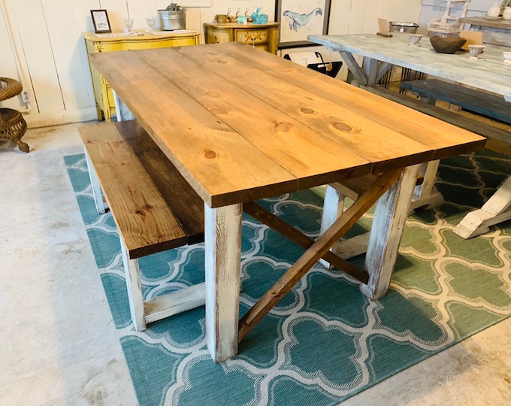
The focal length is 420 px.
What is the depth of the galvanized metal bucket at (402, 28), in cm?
415.6
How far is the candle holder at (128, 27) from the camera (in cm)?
322.9
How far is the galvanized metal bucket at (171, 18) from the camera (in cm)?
327.1
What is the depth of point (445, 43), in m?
2.543
